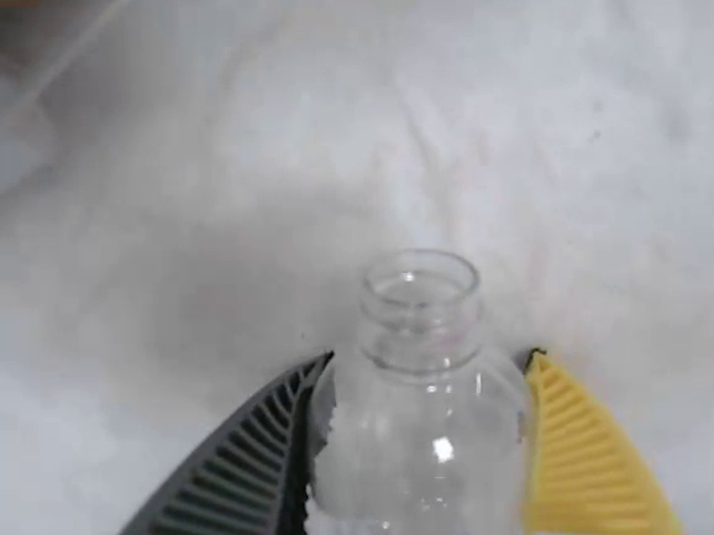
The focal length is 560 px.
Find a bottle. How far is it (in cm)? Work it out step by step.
Pixel: (440, 482)
Opposite edges: (309, 412), (527, 418)
Size in the image = √((527 - 309)² + (418 - 412)²) = 218 px
Actual size ≈ 4.3 cm
Distance from the camera = focal length × actual size / size in the image = 560 × 4.3 / 218 = 11.0 cm
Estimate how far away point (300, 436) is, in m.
0.107
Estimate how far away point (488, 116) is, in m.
0.109
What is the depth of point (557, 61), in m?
0.103
